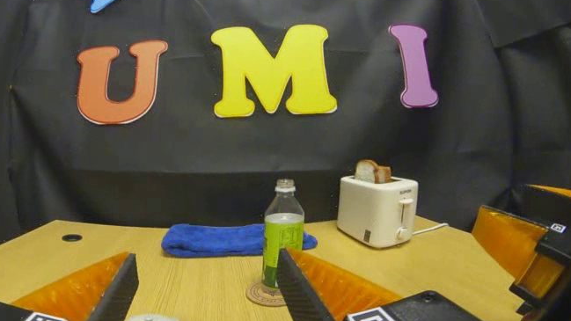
The range from the camera to the white toaster @ (377, 209) is 0.538 metres.
When the folded blue towel @ (216, 240) and the round coaster @ (263, 295) are compared by distance to the camera, the closer is the round coaster.
The z-distance from the camera to the point at (221, 241) is 0.573 metres.
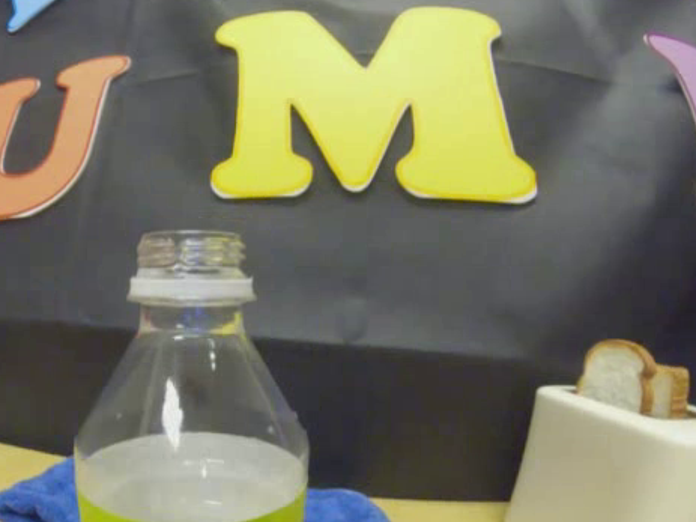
The range from the camera to the point at (463, 486) is 0.469 metres.
When the point at (32, 97) and the point at (502, 364) are compared by distance to the camera, the closer is the point at (502, 364).
The z-distance from the camera to the point at (442, 444) is 0.467 metres.
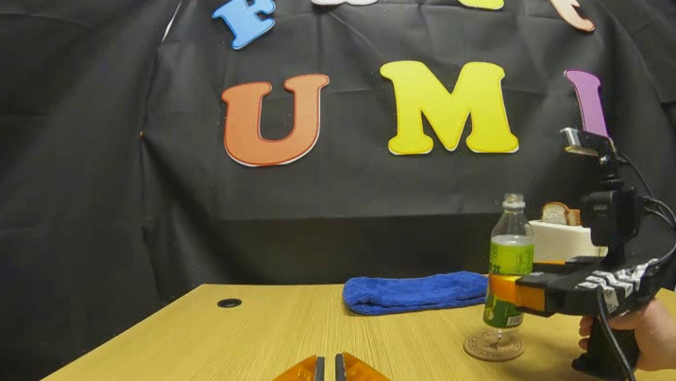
The range from the camera to the point at (460, 265) is 0.657 metres.
When the folded blue towel @ (413, 292) and the bottle @ (509, 266) are compared by distance to the camera, the closer is the bottle.
The z-distance from the camera to the point at (204, 204) is 0.747 metres.
